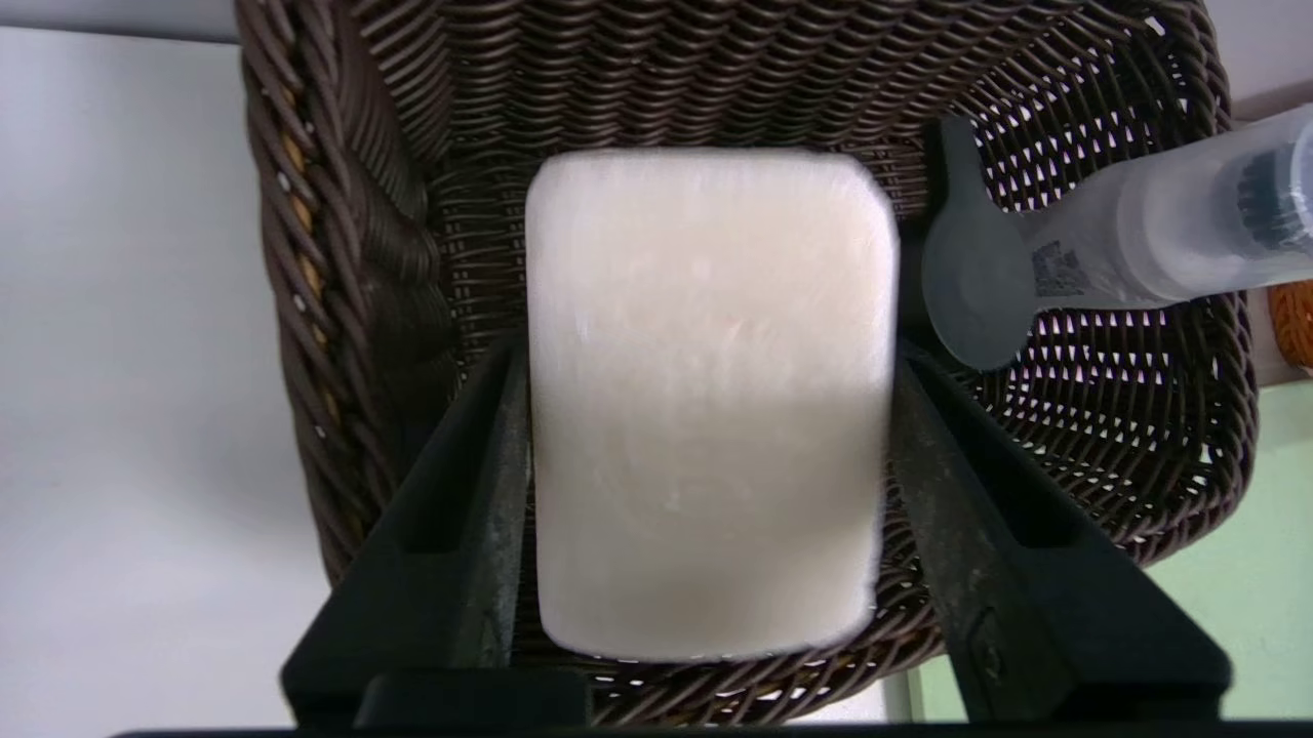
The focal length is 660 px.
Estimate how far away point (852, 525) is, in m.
0.15
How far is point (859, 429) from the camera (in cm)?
14.4
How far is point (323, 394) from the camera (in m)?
0.12
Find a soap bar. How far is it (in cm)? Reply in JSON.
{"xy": [708, 410], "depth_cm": 14.1}
